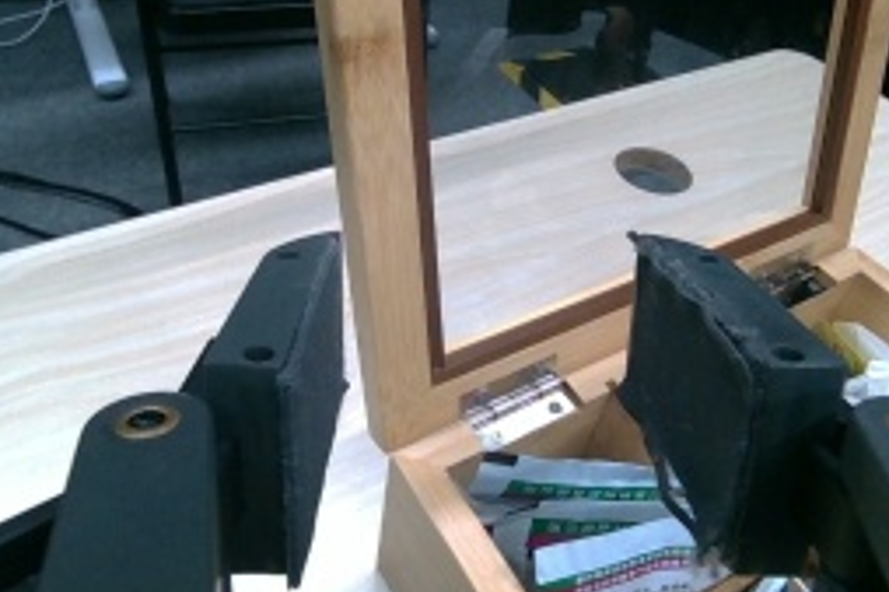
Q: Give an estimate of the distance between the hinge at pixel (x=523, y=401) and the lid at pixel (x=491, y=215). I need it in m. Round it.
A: 0.06 metres
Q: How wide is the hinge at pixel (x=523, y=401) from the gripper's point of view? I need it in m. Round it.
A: 0.02 metres
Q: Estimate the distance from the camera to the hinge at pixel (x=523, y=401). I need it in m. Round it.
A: 0.25 metres
